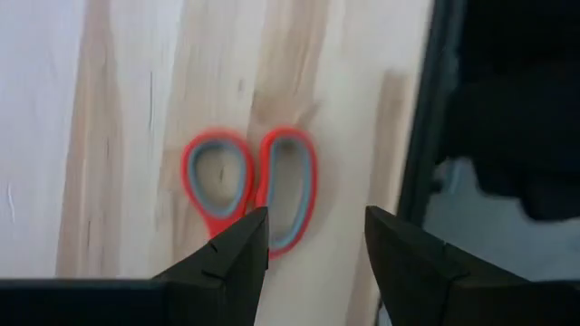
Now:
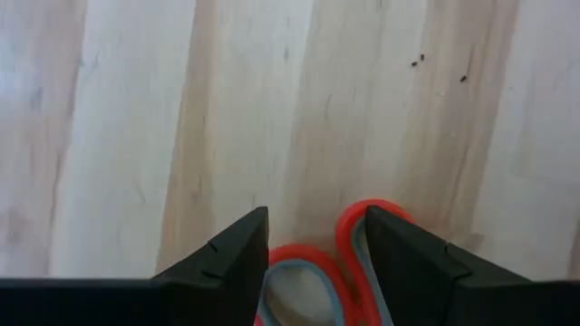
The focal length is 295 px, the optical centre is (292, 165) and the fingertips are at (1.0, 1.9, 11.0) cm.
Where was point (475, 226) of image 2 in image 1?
[314, 95]
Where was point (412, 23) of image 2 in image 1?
out of view
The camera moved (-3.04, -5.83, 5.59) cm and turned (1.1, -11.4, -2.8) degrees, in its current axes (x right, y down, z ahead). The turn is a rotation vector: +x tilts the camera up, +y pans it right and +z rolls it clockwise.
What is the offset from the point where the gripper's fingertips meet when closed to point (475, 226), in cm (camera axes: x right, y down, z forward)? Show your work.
In image 1: (314, 95)
Lens distortion: small
Corrected for the turn = (314, 95) rotated by (-1.1, 11.4, 2.8) degrees = (378, 101)
Disparity in y = 101 - 226 = -125 px
Pixels from centre = 101 - 165 = -64 px
Depth = (focal length · move down - pixels from centre · move ahead) / disparity = (295 · (-5.83) - (-64) · 5.59) / (-125) = (-1719.85 - (-357.76)) / (-125) = -1362.09 / (-125) = 10.9 cm
Right of the camera = (x - centre x) · depth / focal length = (475 - 292) · 10.9 / 295 = 6.8 cm
Down from the camera = (y - centre y) · depth / focal length = (226 - 165) · 10.9 / 295 = 2.3 cm
Offset = (right, down, depth) - fingertips = (6.8, 2.3, 10.9) - (1.0, 1.9, 11.0) = (5.8, 0.4, -0.1) cm
Between the fingers? no
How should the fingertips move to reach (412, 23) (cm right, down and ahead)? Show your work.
In image 1: out of view, so can't triangulate
Estimated depth ≈ 11.2 cm
Right of the camera = (x - centre x) · depth / focal length = (412 - 292) · 11.2 / 295 = 4.6 cm
Down from the camera = (y - centre y) · depth / focal length = (23 - 165) · 11.2 / 295 = -5.4 cm
Offset = (right, down, depth) - fingertips = (4.6, -5.4, 11.2) - (1.0, 1.9, 11.0) = (3.6, -7.3, 0.2) cm
Between the fingers? no
